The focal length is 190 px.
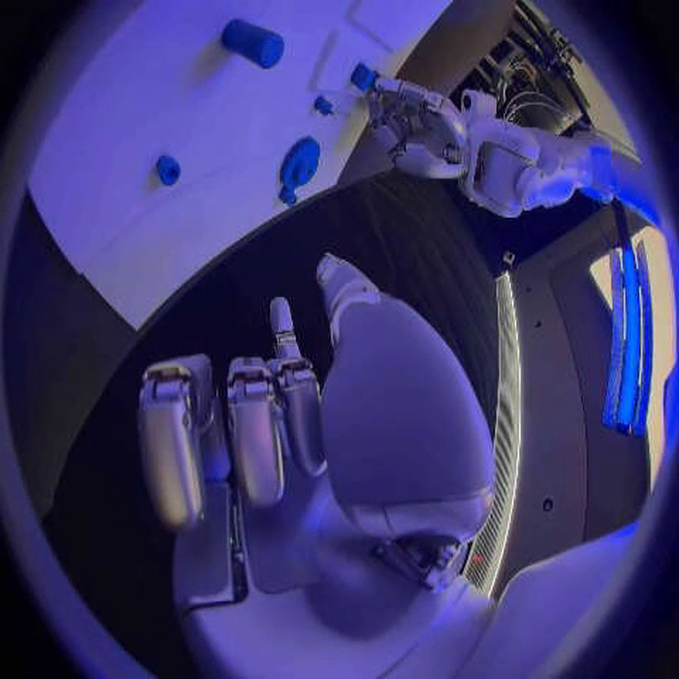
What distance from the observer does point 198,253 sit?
177mm

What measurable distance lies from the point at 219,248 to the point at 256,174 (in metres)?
0.09

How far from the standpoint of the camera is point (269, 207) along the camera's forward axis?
23.5 cm

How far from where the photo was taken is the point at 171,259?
0.468 ft

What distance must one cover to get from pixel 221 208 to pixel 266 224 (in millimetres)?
110

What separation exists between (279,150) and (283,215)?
12.3 cm

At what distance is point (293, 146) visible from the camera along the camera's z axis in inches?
6.83

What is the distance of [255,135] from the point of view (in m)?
0.12

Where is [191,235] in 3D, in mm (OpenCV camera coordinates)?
(-143, -82, 148)

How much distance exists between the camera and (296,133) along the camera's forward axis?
0.527ft

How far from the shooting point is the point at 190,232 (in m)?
0.14

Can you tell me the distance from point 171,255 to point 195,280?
7.1 centimetres

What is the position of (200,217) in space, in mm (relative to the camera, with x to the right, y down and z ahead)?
(-129, -93, 142)

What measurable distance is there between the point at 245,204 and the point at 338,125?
152mm

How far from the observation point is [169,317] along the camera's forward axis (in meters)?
0.19

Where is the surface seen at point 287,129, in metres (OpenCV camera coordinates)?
(-0.048, -0.171, 0.147)

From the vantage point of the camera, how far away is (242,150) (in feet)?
0.42
